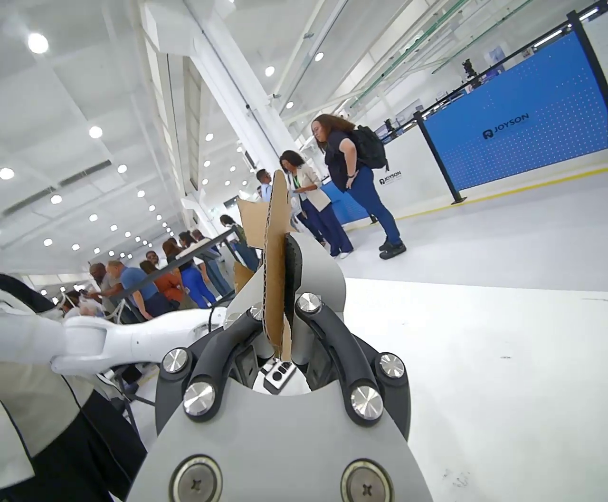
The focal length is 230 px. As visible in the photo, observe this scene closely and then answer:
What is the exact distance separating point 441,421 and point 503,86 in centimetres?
291.2

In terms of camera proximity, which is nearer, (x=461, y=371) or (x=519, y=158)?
(x=461, y=371)

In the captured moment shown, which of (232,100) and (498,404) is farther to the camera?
(232,100)

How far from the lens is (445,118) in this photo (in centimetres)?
234.7

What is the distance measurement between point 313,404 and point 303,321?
0.027 meters

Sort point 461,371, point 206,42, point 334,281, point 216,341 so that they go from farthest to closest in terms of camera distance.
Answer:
point 206,42 > point 461,371 > point 334,281 > point 216,341

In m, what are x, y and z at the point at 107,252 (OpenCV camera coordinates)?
(-4.699, 0.113, 5.949)

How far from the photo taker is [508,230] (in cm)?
163.9

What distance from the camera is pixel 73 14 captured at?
2.022 meters

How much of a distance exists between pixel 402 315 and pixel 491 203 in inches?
100.49

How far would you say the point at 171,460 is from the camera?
0.156ft

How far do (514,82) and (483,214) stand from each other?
1192mm

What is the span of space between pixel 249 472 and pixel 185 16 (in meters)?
3.663

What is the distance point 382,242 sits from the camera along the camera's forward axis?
9.921 ft

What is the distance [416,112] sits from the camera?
2594 millimetres

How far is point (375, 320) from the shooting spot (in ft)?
1.651

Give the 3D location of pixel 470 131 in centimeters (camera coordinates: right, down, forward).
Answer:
(193.0, -122.1, 223.5)

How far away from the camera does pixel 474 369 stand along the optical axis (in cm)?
28.9

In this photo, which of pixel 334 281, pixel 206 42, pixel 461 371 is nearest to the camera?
pixel 334 281

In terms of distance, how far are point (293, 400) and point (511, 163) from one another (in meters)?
3.172

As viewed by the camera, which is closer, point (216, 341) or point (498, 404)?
point (216, 341)

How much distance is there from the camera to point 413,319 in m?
0.438

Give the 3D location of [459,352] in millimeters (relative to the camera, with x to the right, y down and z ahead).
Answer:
(255, 155, 323)
